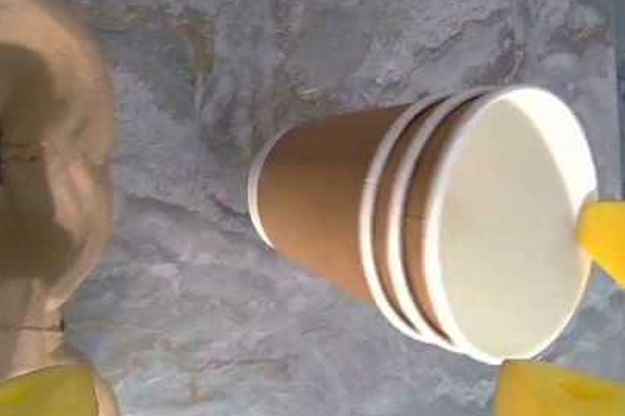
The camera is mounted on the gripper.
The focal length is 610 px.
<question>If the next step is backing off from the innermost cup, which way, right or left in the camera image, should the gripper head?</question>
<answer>left</answer>
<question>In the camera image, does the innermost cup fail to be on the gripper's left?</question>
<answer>yes</answer>
